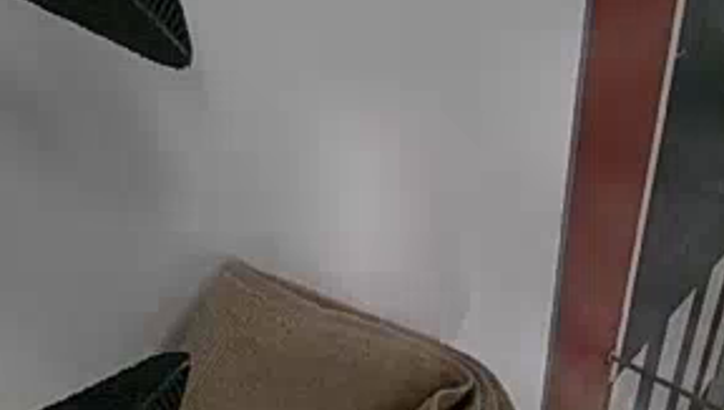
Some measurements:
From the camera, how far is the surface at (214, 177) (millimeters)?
I'd say 256 mm.
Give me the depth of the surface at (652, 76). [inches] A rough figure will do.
99 in, roughly.
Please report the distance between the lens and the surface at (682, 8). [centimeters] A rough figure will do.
Close to 253 cm.
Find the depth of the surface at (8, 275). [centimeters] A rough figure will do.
The depth is 21 cm.
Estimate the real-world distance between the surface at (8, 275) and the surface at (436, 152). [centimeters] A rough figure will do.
Approximately 23 cm.
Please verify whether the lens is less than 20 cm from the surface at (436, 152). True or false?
False.
